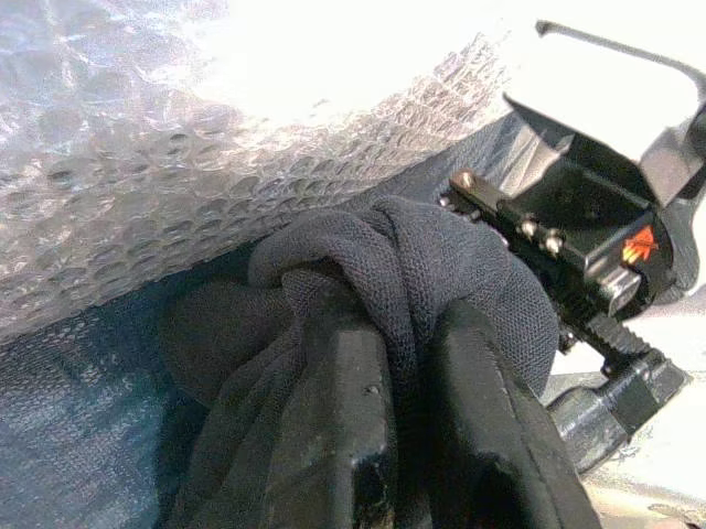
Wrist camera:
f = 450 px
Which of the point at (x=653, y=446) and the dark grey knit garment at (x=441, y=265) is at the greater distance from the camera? The point at (x=653, y=446), I'd say.
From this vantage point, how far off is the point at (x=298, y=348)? The point at (x=298, y=348) sits about 9 cm away.
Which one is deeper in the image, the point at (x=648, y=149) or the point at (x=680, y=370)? Probably the point at (x=680, y=370).
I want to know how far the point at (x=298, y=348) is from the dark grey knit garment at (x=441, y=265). Roughly 3 cm in a straight line.
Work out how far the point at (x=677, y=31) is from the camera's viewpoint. That's 9 cm.
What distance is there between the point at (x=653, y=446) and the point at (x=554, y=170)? Best guess: 23 cm.
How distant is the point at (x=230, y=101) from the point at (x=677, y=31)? 9 cm
